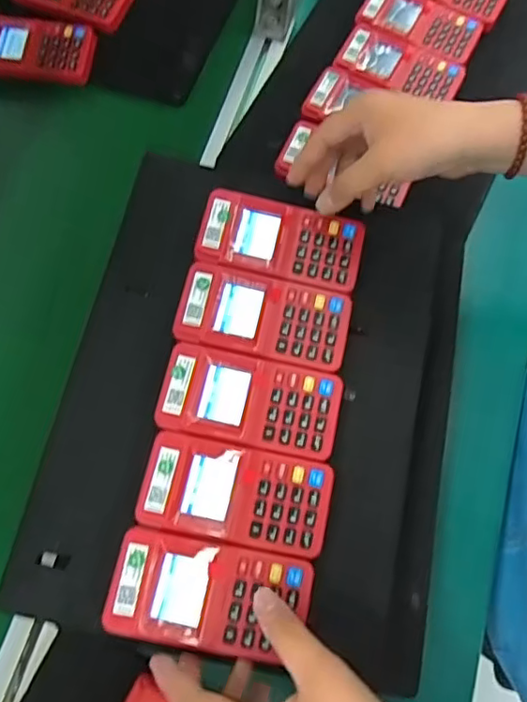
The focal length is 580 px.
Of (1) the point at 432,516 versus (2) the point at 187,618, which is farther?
(1) the point at 432,516

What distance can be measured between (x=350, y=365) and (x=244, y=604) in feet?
0.573

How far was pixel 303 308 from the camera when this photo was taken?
1.372ft

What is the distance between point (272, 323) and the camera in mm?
415

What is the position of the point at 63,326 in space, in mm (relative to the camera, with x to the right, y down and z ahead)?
(-282, -35, 837)

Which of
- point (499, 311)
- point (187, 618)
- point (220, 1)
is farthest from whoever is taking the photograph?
point (220, 1)

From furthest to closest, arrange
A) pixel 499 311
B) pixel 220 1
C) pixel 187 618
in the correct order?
pixel 220 1
pixel 499 311
pixel 187 618

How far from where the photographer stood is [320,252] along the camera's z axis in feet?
1.416

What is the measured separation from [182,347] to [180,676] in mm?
199

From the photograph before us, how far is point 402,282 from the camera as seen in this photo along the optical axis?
45.1 cm

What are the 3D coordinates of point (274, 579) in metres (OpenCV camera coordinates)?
(0.007, 0.145, 0.369)

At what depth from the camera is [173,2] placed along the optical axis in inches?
24.12

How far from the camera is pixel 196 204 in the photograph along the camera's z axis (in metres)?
0.460

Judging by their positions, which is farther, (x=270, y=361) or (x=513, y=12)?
(x=513, y=12)

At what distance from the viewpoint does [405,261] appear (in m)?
0.455

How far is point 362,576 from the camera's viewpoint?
0.387 metres

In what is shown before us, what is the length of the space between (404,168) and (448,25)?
11.40 inches

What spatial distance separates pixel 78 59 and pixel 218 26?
15.1 centimetres

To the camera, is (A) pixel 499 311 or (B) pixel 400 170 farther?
(A) pixel 499 311

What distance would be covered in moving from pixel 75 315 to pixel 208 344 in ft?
1.604

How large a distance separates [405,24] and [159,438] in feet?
1.552

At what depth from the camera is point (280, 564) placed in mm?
372

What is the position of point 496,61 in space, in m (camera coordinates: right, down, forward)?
(0.258, -0.321, 0.617)
